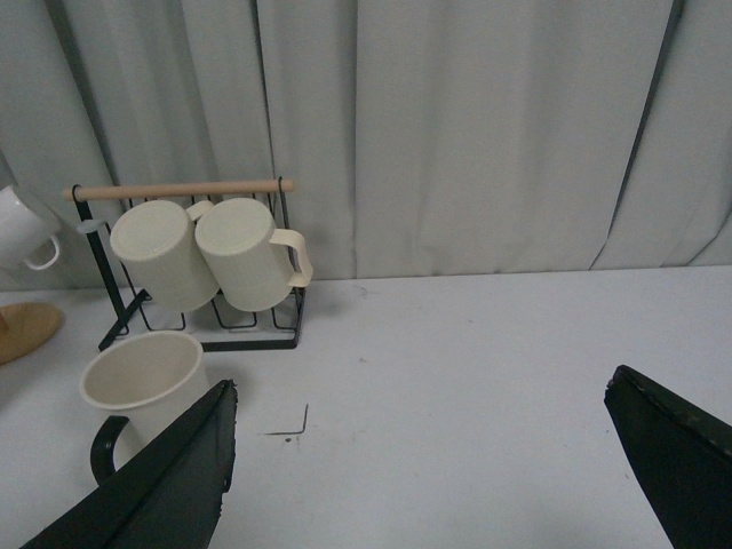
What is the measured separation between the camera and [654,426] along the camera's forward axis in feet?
0.276

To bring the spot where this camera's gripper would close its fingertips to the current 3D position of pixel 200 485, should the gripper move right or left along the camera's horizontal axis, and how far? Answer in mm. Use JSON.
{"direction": "left", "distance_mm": 38}

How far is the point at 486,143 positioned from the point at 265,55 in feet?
0.850

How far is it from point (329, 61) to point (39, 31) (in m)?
0.285

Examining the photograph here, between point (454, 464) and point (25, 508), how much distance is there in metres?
0.349

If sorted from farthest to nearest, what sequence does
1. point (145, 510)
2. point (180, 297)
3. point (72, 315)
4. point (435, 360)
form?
point (72, 315) → point (435, 360) → point (180, 297) → point (145, 510)

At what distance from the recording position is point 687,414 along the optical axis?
0.260 ft

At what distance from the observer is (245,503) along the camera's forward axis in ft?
1.180

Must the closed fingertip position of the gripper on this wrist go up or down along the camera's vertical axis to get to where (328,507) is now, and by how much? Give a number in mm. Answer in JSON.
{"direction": "down", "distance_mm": 156}

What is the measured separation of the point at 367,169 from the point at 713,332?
44.8cm

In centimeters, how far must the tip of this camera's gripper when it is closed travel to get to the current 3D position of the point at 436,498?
30.3

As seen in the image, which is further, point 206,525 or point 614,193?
point 614,193

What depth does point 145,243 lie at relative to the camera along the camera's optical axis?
0.424 m

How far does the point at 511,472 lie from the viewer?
377 millimetres

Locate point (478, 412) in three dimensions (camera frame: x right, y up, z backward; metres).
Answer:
(0.107, -0.127, -0.435)

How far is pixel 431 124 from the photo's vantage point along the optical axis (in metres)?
0.508

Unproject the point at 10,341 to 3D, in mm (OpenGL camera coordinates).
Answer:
(-416, -72, -528)

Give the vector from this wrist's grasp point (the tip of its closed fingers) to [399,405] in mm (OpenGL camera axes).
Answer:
(25, -100, -344)

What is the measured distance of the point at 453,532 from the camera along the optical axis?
1.101ft

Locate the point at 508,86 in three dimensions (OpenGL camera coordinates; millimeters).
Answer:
(153, 209, -489)

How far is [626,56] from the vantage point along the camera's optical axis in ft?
1.544

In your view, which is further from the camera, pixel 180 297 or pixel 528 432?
pixel 180 297

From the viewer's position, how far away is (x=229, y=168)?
1.722 feet

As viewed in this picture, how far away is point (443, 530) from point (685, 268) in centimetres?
55.5

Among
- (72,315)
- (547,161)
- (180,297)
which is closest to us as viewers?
(180,297)

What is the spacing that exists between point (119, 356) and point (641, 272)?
66.3 cm

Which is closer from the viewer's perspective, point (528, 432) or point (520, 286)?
point (528, 432)
